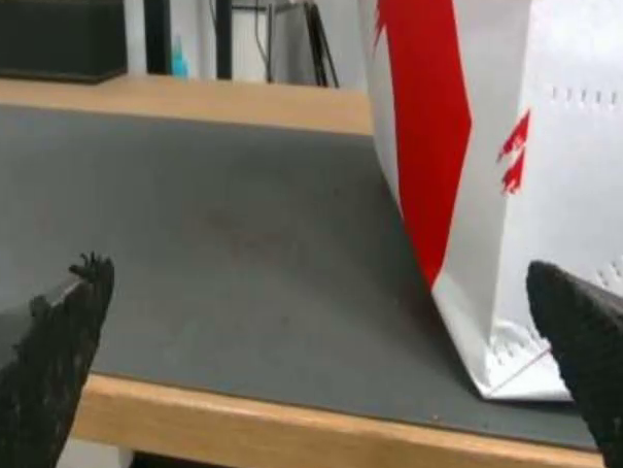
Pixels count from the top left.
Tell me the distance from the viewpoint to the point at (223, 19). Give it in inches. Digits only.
60.1

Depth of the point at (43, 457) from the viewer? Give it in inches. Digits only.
3.6

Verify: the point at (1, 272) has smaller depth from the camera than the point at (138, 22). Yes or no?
Yes

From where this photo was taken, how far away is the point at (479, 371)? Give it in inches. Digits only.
9.6

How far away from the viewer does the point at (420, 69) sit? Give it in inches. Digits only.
9.4

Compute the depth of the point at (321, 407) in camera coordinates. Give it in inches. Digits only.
9.2

